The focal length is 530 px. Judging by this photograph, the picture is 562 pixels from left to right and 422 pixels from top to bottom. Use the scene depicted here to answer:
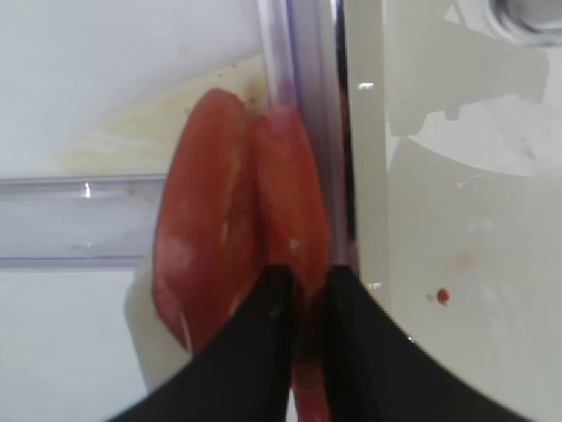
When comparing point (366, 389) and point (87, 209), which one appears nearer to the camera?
point (366, 389)

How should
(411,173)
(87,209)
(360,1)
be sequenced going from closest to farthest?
(360,1) → (411,173) → (87,209)

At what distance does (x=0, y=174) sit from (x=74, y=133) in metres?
0.033

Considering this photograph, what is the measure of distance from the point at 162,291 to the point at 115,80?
0.243 feet

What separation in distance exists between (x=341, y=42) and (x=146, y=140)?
0.067 m

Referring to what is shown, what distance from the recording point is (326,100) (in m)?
0.147

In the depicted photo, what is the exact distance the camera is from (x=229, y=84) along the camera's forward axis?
0.151 meters

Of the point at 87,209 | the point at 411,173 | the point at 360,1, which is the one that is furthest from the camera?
the point at 87,209

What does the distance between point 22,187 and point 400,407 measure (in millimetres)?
156

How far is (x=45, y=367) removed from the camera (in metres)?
0.224

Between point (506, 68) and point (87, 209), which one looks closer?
point (506, 68)

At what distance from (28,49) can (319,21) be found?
85mm

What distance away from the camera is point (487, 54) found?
133mm

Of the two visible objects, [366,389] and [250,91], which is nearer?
[366,389]

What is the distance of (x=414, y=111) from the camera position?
0.144m

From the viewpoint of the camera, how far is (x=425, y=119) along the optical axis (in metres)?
0.145

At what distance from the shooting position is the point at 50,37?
15.2 centimetres

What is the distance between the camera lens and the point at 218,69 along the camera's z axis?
5.86 inches

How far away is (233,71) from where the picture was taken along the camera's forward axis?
0.148 m

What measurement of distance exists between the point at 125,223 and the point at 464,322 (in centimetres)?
11.8

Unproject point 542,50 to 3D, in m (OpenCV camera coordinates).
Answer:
(0.066, -0.041, 0.131)

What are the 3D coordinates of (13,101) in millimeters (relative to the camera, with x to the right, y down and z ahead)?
(-81, -33, 165)

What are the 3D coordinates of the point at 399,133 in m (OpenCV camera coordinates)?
(0.034, -0.022, 0.148)
